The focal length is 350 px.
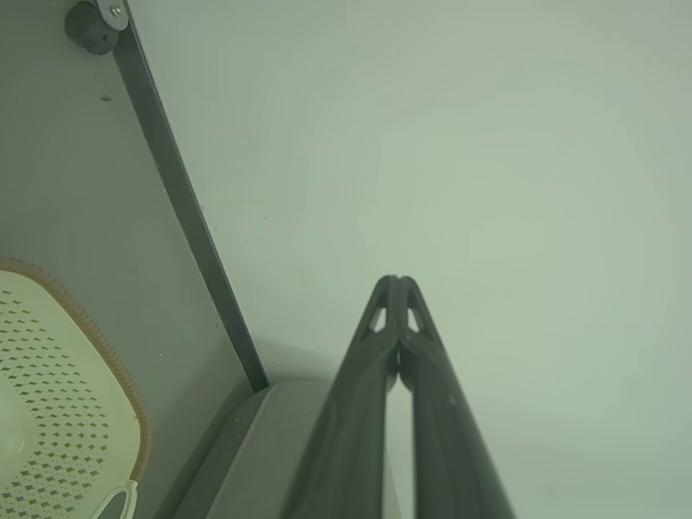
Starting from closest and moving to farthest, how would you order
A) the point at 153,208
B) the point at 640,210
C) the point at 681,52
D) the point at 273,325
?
the point at 681,52, the point at 640,210, the point at 153,208, the point at 273,325

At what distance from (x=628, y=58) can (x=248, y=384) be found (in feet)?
3.216

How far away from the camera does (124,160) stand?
61.9 centimetres

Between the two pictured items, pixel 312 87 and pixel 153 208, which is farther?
pixel 153 208

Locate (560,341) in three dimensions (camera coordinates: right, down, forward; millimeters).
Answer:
(437, 167, 649)

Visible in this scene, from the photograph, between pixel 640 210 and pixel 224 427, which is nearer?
pixel 640 210

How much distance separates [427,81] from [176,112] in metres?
0.410

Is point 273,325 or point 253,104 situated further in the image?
point 273,325

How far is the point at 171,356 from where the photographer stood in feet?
2.208

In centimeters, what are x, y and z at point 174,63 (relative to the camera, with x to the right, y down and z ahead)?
(-26.4, -30.4, 57.9)

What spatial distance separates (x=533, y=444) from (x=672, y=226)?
0.599 m

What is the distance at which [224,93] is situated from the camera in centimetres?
58.3

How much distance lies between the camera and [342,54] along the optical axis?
0.524 metres

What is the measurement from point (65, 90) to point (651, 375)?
1143 millimetres

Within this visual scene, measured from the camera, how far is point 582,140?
1.625 feet

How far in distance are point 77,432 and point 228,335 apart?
1.308 ft

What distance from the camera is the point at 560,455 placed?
78.4 centimetres

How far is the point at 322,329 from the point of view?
75.6 cm

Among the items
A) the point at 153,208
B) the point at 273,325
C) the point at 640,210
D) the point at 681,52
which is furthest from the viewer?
the point at 273,325

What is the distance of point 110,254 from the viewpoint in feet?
1.902

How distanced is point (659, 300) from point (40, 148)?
100.1 centimetres

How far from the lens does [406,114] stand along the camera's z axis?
540mm

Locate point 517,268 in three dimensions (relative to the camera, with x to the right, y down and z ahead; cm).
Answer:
(31.6, 1.7, 60.7)
